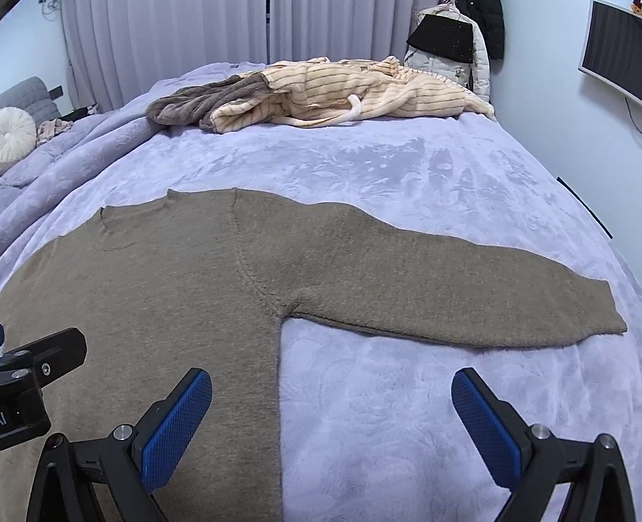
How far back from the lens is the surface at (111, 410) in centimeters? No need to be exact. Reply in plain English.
The depth at the surface at (111, 410) is 17 centimeters.

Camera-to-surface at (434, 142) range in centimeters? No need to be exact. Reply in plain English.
The depth of the surface at (434, 142) is 46 centimeters.

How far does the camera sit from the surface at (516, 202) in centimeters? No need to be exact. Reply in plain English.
From where the picture was taken, the surface at (516, 202) is about 33 centimeters away.

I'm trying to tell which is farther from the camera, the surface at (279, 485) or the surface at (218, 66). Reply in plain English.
Comparing the surface at (218, 66) and the surface at (279, 485), the more distant object is the surface at (218, 66).

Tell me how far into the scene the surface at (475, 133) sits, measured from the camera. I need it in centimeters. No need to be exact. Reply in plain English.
The z-distance from the camera to the surface at (475, 133) is 50 centimeters.

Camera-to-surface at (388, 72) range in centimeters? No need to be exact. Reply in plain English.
The camera is separated from the surface at (388, 72) by 77 centimeters.

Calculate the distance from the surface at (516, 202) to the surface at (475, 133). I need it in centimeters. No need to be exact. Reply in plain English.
A string stretched from the surface at (516, 202) to the surface at (475, 133) would measure 26 centimeters.

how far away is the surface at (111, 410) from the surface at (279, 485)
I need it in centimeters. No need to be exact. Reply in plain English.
A straight line from the surface at (279, 485) to the surface at (111, 410) would be 16 centimeters long.

